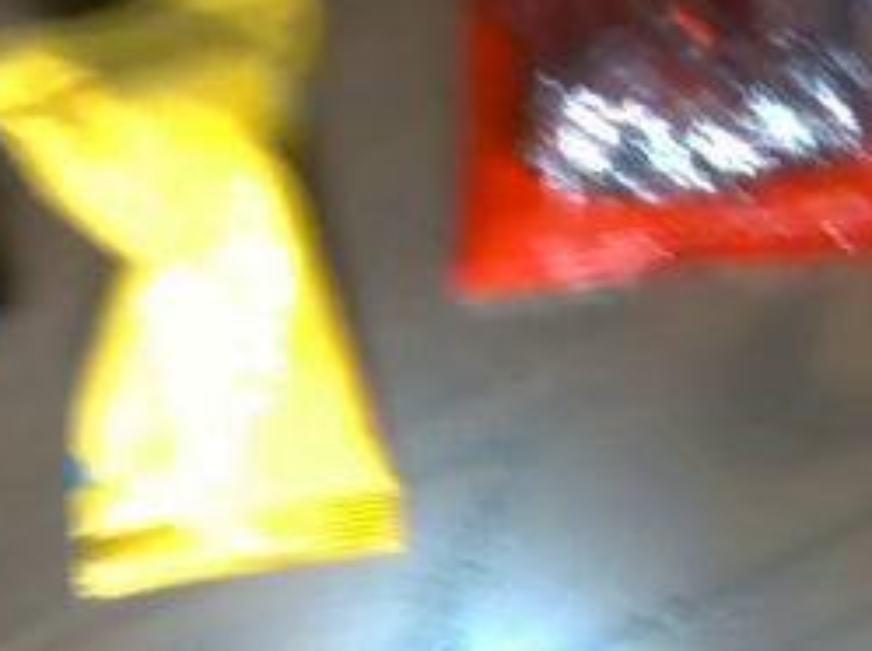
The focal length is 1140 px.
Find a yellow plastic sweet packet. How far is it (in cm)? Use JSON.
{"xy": [236, 481], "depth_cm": 23.3}
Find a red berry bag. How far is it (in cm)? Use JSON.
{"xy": [740, 110], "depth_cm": 20.7}
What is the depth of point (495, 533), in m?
0.26
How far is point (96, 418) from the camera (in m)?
0.23
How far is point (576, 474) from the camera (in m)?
0.25
